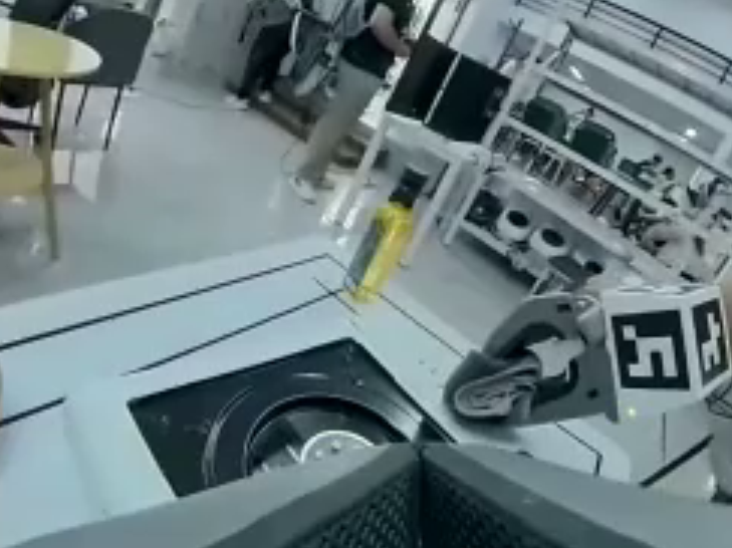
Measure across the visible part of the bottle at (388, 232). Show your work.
Actual size ≈ 19.6 cm
Edges: (356, 297), (418, 173)
Size in the image = √((418 - 356)² + (297 - 173)²) = 139 px
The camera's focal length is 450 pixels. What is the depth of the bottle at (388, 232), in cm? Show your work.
Distance from the camera = focal length · actual size / size in the image = 450 · 19.6 / 139 = 63.5 cm
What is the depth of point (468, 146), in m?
2.876
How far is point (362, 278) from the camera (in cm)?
63.8
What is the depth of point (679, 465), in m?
1.739
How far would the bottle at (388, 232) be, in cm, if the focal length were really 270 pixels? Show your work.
Distance from the camera = focal length · actual size / size in the image = 270 · 19.6 / 139 = 38.1 cm
